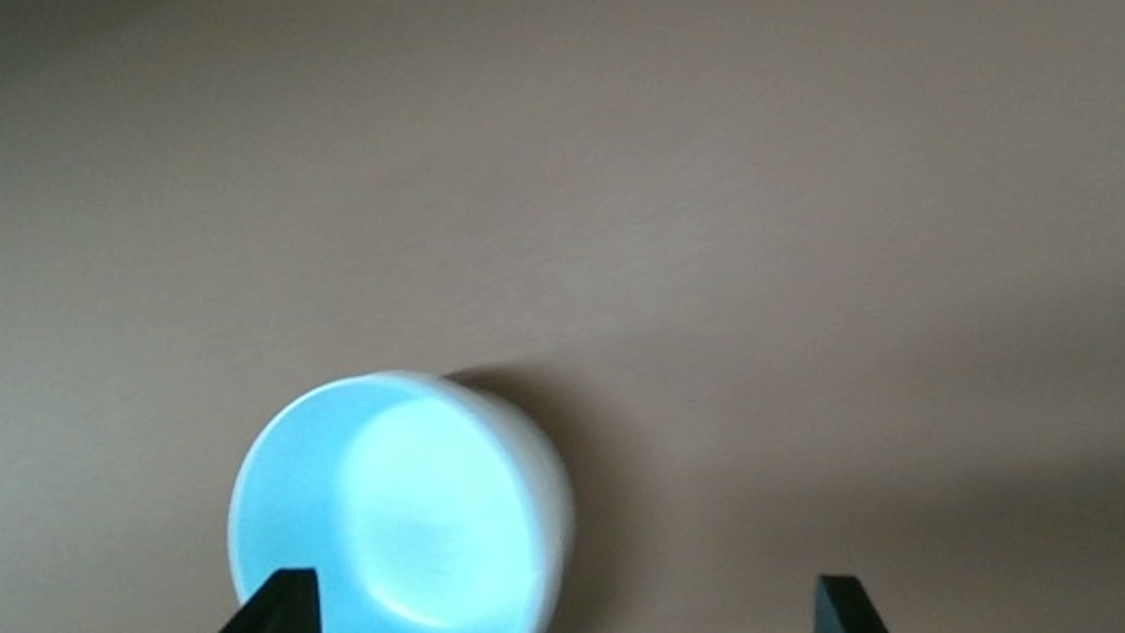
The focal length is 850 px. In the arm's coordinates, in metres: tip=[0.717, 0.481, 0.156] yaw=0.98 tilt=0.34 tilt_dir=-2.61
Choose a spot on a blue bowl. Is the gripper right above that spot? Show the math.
Blue bowl: at (379, 555)
Where the gripper would land: (727, 457)
Error right in the image ~ -0.141 m
Error up in the image ~ -0.044 m
Image right, in the arm's axes = (cos(yaw), sin(yaw)) = (cos(0.98), sin(0.98)) = (0.557, 0.830)
Image up, in the arm's axes = (-sin(yaw), cos(yaw)) = (-0.830, 0.557)
Move = error right * image right + error up * image up = -0.141 * (0.557, 0.830) + (-0.044) * (-0.830, 0.557) = (-0.042, -0.142) m
Goal = tip + move = (0.717, 0.481) + (-0.042, -0.142) = (0.675, 0.339) m
Distance to move = sqrt((-0.042)**2 + (-0.142)**2) = 0.148 m
Lined up (within 0.02 m)? 0.148 >= 0.02, so no
